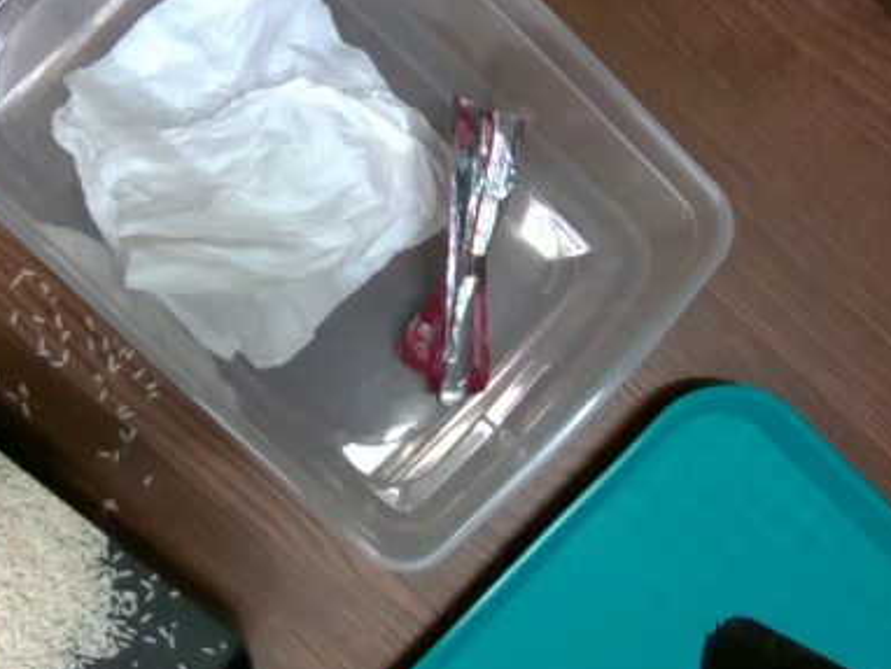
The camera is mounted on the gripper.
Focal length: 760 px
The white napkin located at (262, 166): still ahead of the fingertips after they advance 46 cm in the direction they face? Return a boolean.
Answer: False
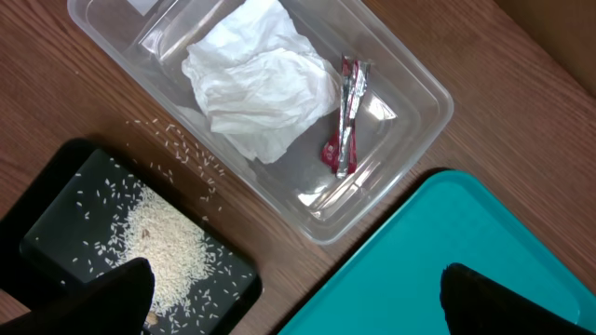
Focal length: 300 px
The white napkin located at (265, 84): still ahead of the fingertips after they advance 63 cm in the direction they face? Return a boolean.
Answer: False
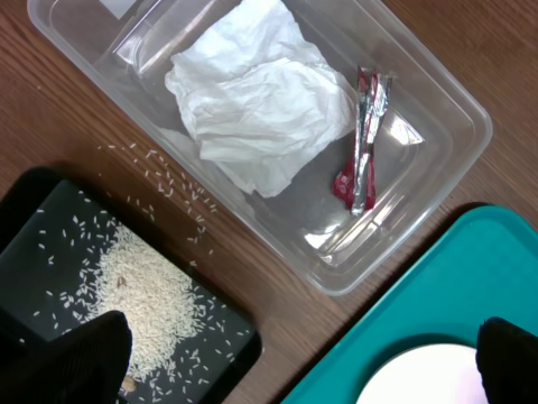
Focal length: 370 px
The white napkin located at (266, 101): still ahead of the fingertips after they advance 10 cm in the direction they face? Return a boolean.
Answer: True
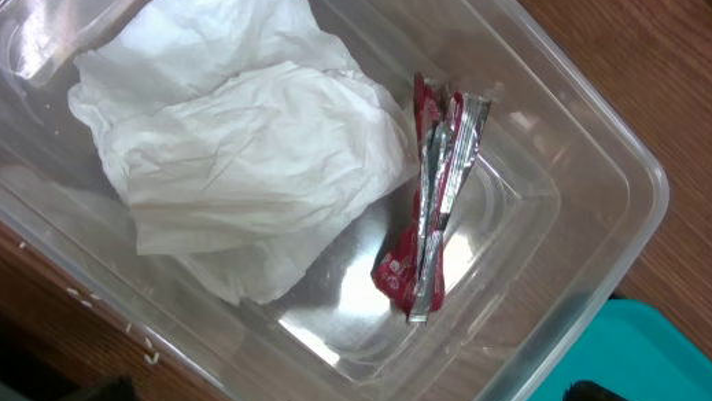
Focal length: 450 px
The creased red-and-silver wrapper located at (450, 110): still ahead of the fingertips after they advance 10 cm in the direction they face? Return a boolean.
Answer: True
